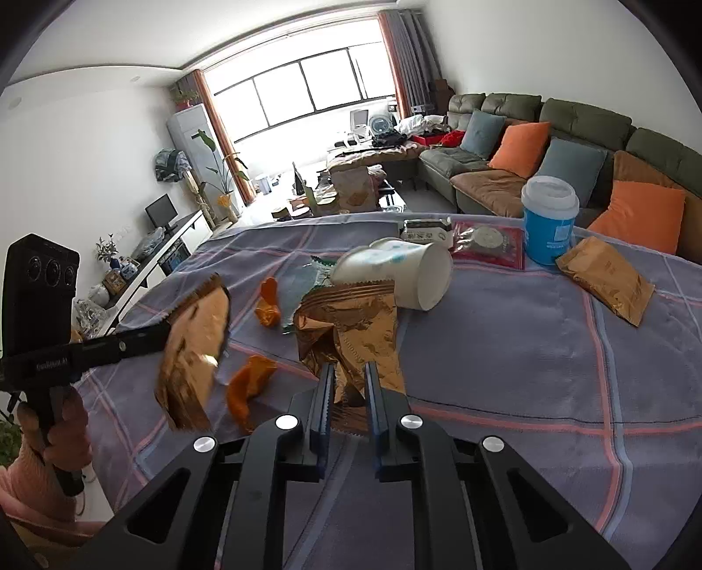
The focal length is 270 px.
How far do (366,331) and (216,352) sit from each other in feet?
0.269

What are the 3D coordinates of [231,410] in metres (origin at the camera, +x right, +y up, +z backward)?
(-0.083, -0.078, -0.171)

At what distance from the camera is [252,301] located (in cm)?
28.4

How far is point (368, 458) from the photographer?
0.449 feet

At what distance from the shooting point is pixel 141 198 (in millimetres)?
1990

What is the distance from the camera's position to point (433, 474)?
54 mm

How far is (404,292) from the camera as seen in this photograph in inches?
7.32

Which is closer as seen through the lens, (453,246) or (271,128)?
(453,246)

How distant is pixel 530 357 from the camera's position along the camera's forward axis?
0.151 meters

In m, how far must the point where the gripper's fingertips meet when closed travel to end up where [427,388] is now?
0.063

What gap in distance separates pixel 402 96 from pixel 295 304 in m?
3.593

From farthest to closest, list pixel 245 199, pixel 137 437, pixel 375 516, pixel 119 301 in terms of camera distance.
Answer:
pixel 245 199 → pixel 119 301 → pixel 137 437 → pixel 375 516

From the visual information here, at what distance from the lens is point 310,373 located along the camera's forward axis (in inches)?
7.78

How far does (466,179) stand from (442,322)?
4.642ft

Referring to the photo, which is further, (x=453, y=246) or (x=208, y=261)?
(x=208, y=261)

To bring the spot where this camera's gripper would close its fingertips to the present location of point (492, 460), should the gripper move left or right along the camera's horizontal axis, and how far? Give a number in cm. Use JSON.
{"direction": "right", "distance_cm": 3.7}

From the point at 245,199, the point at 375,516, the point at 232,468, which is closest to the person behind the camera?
the point at 232,468

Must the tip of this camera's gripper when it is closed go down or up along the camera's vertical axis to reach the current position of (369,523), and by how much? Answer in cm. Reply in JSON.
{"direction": "down", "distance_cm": 8.1}

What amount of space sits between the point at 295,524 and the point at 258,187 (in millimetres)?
4115

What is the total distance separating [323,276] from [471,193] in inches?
49.13

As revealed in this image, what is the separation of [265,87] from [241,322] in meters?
5.085

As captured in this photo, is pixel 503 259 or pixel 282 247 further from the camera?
pixel 282 247

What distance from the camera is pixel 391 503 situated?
11.3cm

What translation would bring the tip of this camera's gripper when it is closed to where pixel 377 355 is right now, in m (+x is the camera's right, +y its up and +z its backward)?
(0.015, 0.008, -0.011)

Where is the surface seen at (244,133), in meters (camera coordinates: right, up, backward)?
(-1.856, 3.040, -3.909)

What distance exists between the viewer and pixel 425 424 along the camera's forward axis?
7.3 cm

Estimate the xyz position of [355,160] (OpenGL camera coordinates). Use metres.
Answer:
(0.066, 1.180, -2.039)
